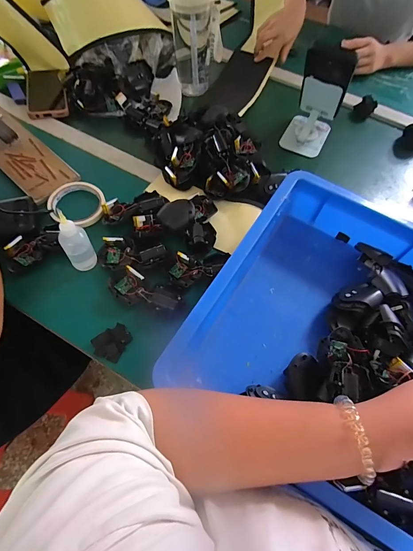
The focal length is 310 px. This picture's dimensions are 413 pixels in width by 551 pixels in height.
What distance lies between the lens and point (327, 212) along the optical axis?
0.490 m

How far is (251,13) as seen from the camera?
85.5 centimetres

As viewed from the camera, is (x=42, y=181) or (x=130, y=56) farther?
(x=130, y=56)

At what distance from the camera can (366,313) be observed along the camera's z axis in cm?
40.7

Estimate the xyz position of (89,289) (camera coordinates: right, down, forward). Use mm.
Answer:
(-175, 21, 453)

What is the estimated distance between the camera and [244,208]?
0.524 metres

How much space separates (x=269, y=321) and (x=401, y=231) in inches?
8.76

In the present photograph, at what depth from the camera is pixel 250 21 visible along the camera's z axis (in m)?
0.863

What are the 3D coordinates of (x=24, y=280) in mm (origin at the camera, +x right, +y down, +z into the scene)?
(-268, 7, 446)

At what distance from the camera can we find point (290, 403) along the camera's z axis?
251mm

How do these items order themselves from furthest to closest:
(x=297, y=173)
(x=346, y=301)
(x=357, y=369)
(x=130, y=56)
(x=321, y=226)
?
1. (x=130, y=56)
2. (x=321, y=226)
3. (x=297, y=173)
4. (x=346, y=301)
5. (x=357, y=369)

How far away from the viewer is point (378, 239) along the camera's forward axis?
0.471 meters

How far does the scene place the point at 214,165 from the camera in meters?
0.542

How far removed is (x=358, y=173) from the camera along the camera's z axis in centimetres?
65.7

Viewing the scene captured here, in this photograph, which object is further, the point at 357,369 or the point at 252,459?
the point at 357,369

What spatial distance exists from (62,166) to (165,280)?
30.2 cm

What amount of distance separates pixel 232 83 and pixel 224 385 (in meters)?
0.687

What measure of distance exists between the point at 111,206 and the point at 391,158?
1.870 feet

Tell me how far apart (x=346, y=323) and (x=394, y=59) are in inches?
29.91

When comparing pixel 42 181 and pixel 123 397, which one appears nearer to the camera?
pixel 123 397

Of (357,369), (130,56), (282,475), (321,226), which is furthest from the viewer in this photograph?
(130,56)

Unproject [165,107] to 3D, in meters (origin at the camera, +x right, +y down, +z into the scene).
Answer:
(-0.088, -0.354, 0.674)

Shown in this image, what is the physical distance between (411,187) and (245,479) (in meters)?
0.618
